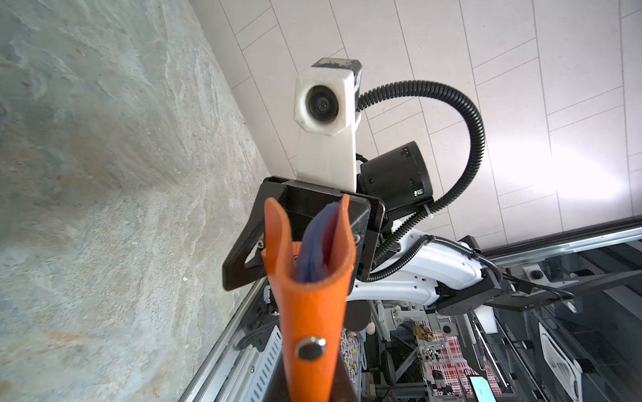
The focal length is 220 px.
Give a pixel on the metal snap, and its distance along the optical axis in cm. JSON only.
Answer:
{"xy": [311, 347], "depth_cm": 5.2}

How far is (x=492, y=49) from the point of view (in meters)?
0.509

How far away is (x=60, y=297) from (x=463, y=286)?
0.503m

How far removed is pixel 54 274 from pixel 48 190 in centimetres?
8.0

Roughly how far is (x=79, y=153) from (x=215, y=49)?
0.534 meters

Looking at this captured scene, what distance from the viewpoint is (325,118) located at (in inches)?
5.54

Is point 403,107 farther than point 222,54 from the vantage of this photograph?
No

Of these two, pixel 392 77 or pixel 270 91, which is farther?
pixel 270 91

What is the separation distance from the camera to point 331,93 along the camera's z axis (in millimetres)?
132

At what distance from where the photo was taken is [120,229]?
27.2 centimetres

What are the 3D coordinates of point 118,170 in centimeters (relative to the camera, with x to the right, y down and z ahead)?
(-24.7, -5.4, 29.0)

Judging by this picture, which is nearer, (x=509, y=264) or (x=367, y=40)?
(x=367, y=40)

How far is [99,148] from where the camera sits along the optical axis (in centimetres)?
27.7

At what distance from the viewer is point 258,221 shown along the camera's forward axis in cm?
13.8

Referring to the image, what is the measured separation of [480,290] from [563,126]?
1.617 ft

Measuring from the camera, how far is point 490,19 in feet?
1.618

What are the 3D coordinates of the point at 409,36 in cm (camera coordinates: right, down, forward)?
(23.9, -39.6, 53.4)

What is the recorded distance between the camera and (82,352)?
212mm
